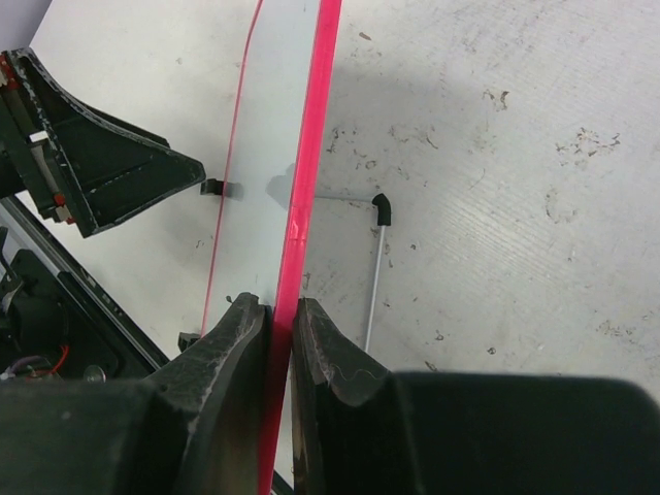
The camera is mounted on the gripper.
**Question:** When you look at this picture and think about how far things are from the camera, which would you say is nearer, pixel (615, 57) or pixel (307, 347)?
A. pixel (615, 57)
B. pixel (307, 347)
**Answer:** B

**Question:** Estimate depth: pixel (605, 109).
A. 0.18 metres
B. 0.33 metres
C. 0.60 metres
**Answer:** B

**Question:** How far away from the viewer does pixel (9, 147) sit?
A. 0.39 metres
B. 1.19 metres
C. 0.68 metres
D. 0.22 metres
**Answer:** D

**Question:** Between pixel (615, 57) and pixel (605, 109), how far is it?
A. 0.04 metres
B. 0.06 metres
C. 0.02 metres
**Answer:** A

